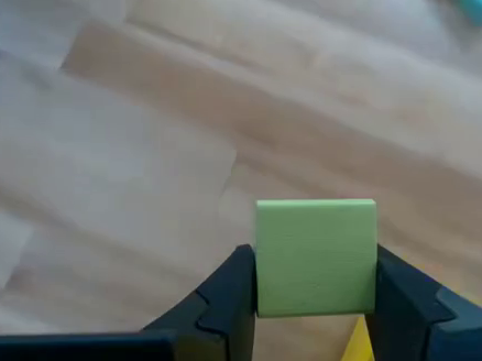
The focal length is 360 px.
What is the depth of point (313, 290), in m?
0.09
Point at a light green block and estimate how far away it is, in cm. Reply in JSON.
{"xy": [316, 232], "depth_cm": 9.2}
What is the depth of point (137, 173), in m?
0.21
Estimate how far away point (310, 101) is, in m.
0.22
